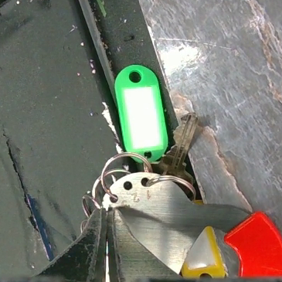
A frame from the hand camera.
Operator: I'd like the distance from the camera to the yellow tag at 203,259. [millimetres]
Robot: 143 millimetres.
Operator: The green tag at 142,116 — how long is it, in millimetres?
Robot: 44 millimetres.
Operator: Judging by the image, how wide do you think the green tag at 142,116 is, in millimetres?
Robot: 22 millimetres.
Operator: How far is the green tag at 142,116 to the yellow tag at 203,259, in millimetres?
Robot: 70 millimetres.
